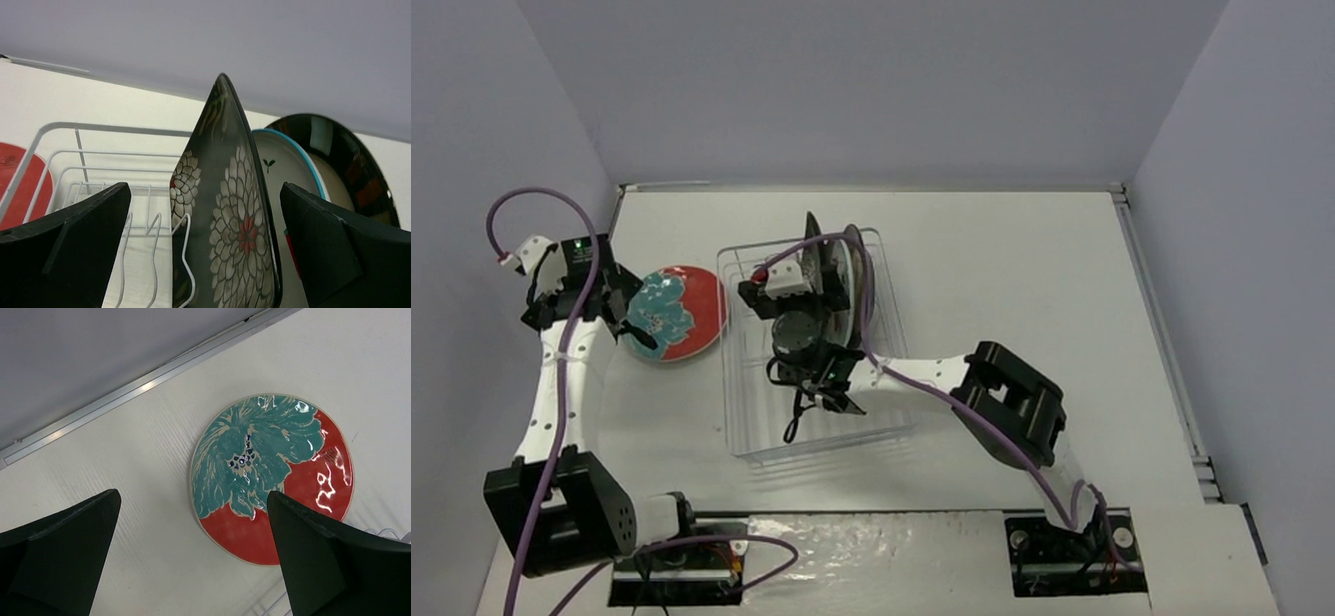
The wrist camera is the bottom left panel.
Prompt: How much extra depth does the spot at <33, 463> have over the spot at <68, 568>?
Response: Roughly 19.7 cm.

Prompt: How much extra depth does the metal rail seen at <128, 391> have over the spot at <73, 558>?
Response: Roughly 21.7 cm.

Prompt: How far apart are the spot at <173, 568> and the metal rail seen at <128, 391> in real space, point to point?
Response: Roughly 22.8 cm.

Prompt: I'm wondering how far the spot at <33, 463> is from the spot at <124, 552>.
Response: Roughly 15.0 cm.

